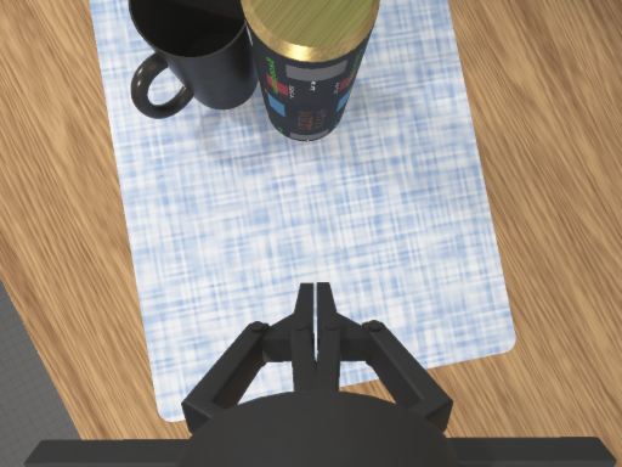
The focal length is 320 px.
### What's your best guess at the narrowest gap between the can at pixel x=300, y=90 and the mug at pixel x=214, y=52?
about 5 millimeters

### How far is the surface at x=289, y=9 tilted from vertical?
about 90°

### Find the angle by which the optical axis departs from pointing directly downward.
about 3°

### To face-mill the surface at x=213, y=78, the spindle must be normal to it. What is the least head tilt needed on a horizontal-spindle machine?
about 4°

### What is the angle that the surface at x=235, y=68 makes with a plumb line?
about 4°

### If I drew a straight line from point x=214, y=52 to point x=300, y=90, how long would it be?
about 57 millimeters

